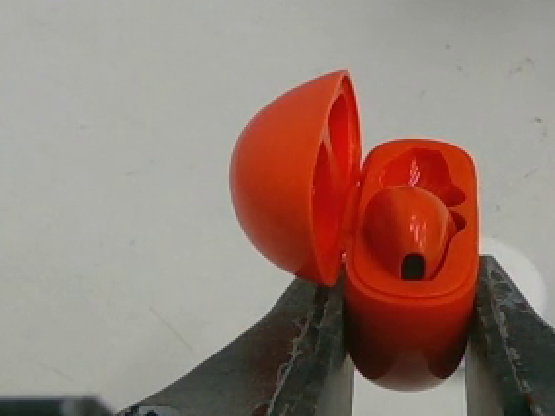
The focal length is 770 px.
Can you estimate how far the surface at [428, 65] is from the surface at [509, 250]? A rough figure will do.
Around 12 cm.
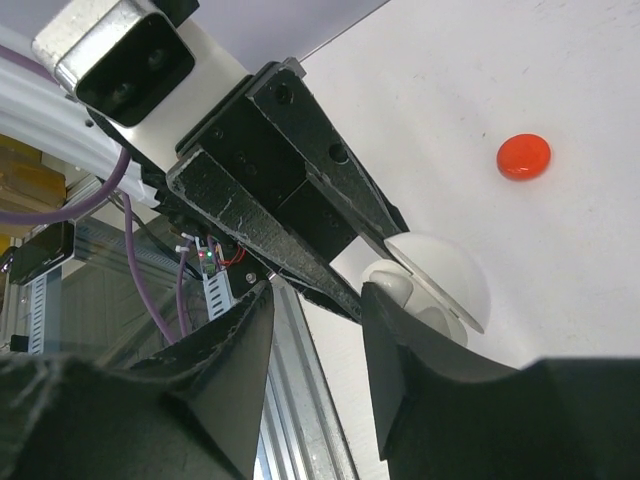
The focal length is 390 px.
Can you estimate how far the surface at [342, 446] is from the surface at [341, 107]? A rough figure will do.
Around 42 cm.
